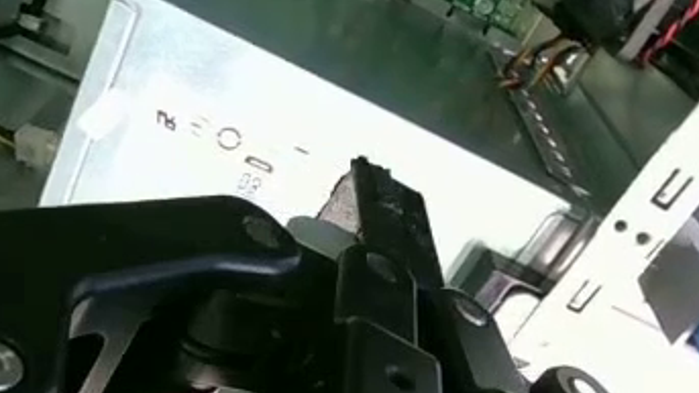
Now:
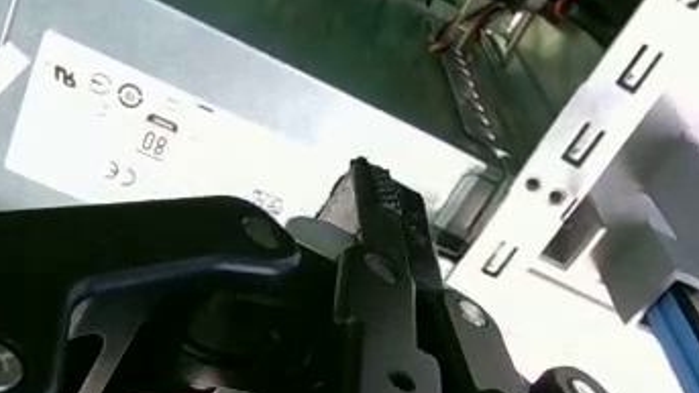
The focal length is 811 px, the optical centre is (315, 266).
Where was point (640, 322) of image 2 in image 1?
[687, 342]
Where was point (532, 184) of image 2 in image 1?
[620, 226]
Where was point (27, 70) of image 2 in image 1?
[129, 114]
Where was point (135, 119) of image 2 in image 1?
[233, 160]
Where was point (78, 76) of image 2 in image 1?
[179, 119]
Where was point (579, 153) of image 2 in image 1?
[668, 197]
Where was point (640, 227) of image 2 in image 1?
[685, 249]
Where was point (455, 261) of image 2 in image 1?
[539, 298]
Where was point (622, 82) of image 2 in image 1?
out of view
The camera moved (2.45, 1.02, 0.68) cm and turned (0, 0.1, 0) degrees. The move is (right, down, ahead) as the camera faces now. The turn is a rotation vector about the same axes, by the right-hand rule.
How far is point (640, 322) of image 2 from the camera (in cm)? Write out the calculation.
Same point in image 1: (687, 342)
Lens distortion: small
Without the rotation = (687, 342) rotated by (0, -0.1, 0) degrees = (685, 342)
Shift in x = 685 − 640 = 45 px
Pixels from centre = 685 − 315 = 370 px
Depth = (focal length × move right − pixels from centre × move ahead) / shift = (811 × 2.45 − 370 × 0.68) / 45 = (1986.95 − 251.6) / 45 = 1735.35 / 45 = 38.6 cm
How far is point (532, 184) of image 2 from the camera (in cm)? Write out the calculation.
Same point in image 1: (620, 226)
Lens distortion: small
Without the rotation = (620, 226) rotated by (0, -0.1, 0) degrees = (618, 226)
Shift in x = 618 − 532 = 86 px
Pixels from centre = 618 − 315 = 303 px
Depth = (focal length × move right − pixels from centre × move ahead) / shift = (811 × 2.45 − 303 × 0.68) / 86 = (1986.95 − 206.04) / 86 = 1780.91 / 86 = 20.7 cm
